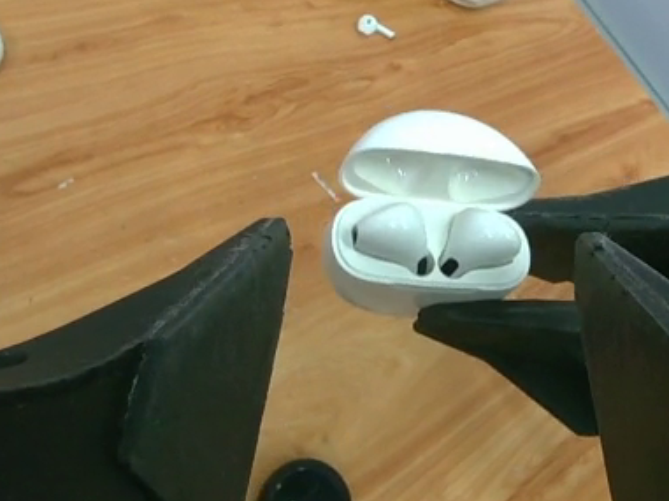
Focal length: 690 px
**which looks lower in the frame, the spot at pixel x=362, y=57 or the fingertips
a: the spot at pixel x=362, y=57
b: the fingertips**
b

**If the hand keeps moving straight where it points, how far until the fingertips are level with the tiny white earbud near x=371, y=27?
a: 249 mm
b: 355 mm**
b

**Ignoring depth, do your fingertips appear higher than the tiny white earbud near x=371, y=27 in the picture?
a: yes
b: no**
b

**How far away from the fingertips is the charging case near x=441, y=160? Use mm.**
18 mm.

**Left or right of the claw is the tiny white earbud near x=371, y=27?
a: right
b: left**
b

